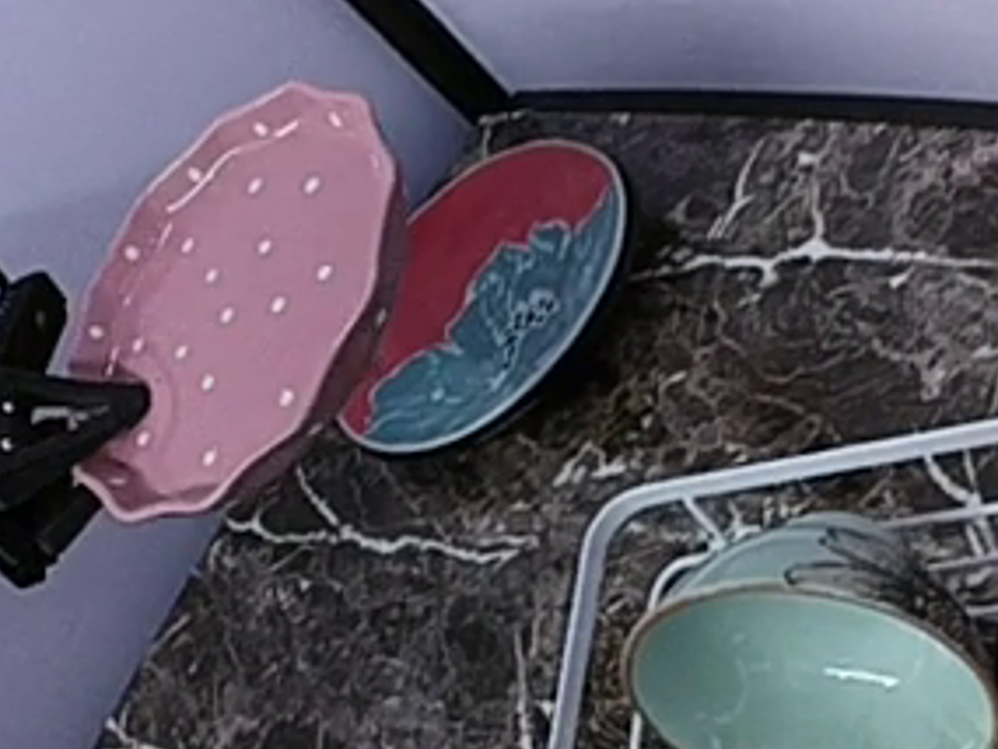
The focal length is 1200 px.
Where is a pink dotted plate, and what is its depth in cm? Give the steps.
Pixel: (246, 288)
Edges: (123, 521), (352, 99)
Span in the image = sqrt((352 - 123)^2 + (521 - 99)^2) = 480 px
Actual span: about 19.6 cm
Distance from the camera = focal length * actual span / span in the image = 1200 * 19.6 / 480 = 49.0 cm
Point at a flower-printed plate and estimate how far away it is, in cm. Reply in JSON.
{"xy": [516, 246], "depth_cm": 70.0}
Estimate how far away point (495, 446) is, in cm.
65.3
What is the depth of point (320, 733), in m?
0.623
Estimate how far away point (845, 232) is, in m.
0.579
